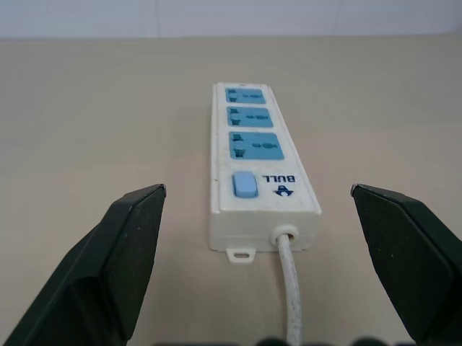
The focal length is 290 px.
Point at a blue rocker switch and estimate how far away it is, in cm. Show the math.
Pixel: (244, 183)
Endpoints: (233, 184), (255, 184)
Apparent span = 255 − 233 = 22 px
Actual span ≈ 1.2 cm
Distance = focal length × actual span / apparent span = 290 × 1.2 / 22 = 15.8 cm
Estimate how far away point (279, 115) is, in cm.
22.5
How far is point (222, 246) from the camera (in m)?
0.159
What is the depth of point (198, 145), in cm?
25.4
